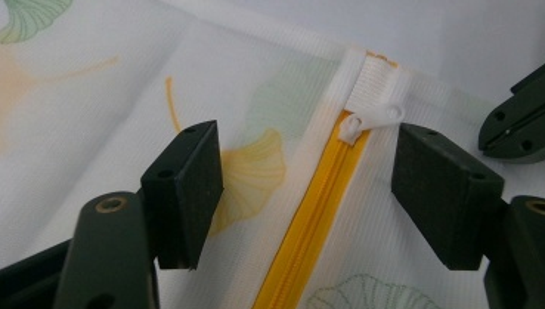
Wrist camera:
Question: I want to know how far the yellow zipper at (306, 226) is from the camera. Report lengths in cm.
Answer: About 10.1 cm.

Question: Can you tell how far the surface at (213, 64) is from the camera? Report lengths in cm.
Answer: 12.6 cm, roughly.

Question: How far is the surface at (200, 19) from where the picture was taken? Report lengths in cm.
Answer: Maybe 13.4 cm.

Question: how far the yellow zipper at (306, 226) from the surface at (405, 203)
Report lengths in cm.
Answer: About 3.1 cm, straight-line.

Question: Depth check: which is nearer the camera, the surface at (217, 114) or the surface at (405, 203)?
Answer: The surface at (405, 203) is closest.

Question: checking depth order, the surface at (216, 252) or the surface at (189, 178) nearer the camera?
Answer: I'd say the surface at (189, 178).

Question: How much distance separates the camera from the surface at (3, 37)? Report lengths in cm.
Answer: About 12.9 cm.

